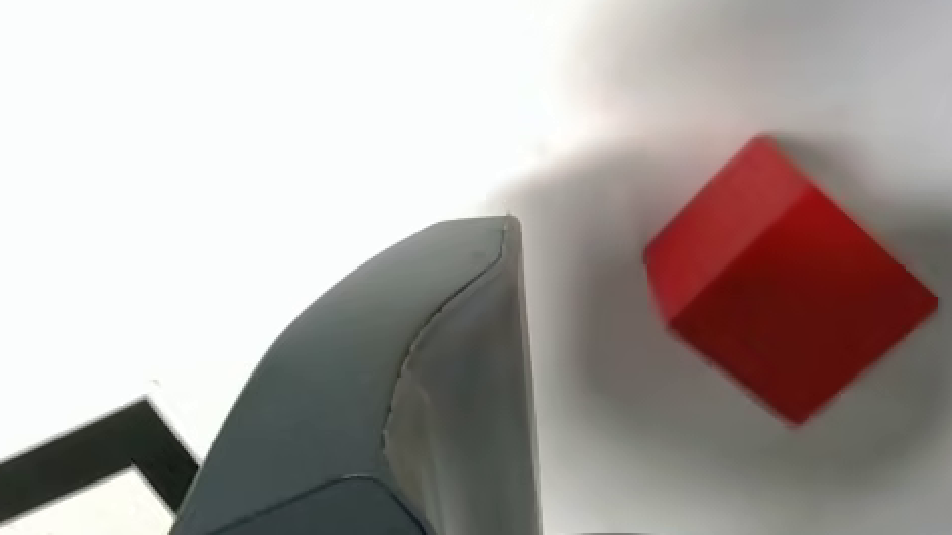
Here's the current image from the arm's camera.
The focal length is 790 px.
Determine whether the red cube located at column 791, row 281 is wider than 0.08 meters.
no

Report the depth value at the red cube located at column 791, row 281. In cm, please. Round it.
15 centimeters

